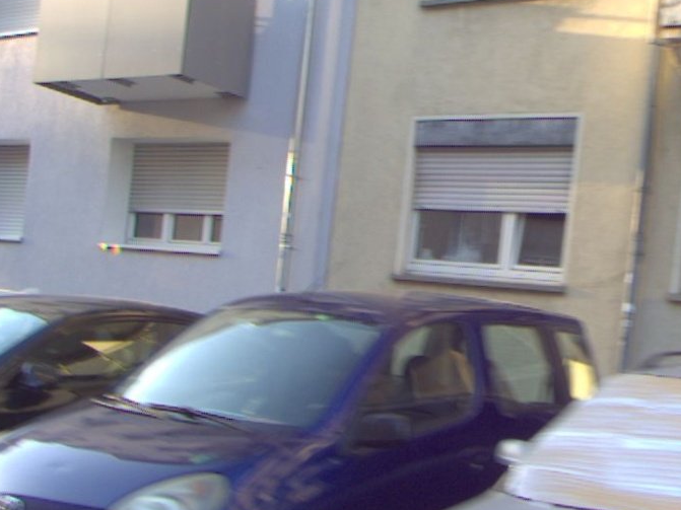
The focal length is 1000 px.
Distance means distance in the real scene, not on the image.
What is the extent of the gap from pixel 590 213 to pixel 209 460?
6170mm

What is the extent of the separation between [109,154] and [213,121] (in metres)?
1.93

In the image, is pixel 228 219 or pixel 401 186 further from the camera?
pixel 228 219

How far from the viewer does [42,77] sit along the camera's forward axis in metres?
13.4

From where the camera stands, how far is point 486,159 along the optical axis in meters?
10.4

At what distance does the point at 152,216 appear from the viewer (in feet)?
46.9

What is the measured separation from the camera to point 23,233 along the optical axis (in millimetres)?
15073

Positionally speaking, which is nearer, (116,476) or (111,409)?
(116,476)

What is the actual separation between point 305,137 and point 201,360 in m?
6.81

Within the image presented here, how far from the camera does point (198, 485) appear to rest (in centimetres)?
385

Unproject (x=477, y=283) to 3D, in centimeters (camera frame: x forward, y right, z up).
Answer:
(1009, 138, -27)

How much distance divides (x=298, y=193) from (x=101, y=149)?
3648mm

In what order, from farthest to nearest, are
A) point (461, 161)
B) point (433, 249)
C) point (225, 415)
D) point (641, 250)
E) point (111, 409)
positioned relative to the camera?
1. point (433, 249)
2. point (461, 161)
3. point (641, 250)
4. point (111, 409)
5. point (225, 415)

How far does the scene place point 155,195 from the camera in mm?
13817

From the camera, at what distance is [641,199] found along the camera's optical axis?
29.0 feet

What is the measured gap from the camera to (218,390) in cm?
507

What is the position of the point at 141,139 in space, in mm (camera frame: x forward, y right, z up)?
(13614, -2410, 1348)

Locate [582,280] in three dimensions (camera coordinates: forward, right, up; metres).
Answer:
(9.29, 2.27, -0.21)

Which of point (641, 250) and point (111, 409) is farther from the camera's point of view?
point (641, 250)

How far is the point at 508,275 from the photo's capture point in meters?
10.0

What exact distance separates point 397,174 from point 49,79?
4.74 m

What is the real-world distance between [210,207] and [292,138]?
1.81m

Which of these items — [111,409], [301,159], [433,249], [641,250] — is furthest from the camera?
[433,249]
